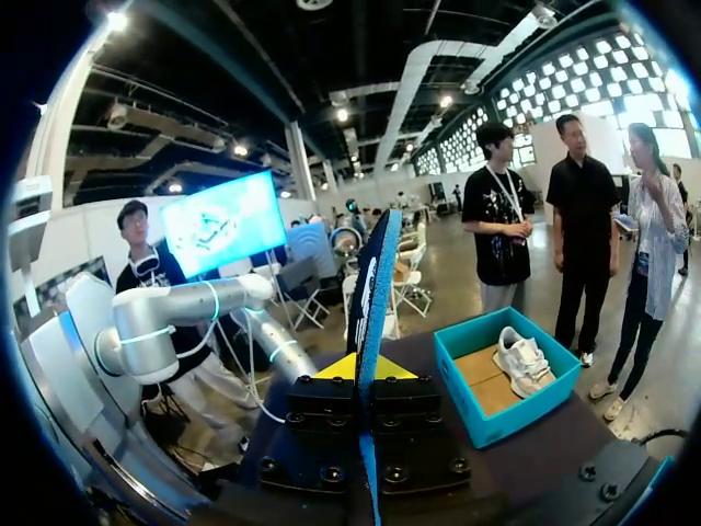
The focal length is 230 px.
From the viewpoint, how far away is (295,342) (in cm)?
62.3

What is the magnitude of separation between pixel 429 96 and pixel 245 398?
23.997ft

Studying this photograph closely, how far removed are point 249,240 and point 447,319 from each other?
83.60 inches

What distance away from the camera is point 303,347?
2509mm

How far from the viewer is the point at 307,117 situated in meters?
5.20

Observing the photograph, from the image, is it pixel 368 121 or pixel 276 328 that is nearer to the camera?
pixel 276 328

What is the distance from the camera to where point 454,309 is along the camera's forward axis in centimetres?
253.5

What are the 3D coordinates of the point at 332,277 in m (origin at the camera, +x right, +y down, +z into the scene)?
(-0.504, 0.124, 3.442)

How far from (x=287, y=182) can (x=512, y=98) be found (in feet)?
23.98

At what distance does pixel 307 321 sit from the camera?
3.17m

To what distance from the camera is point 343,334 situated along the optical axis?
2.61m

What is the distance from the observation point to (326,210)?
22.770 ft

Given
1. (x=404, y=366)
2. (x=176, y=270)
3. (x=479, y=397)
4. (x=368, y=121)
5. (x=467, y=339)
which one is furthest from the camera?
(x=368, y=121)

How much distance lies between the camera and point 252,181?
162.2 cm

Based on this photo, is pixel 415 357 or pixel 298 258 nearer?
pixel 415 357

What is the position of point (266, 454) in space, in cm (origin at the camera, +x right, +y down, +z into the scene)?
(-28.7, 53.4, 46.1)

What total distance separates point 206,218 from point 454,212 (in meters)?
7.30
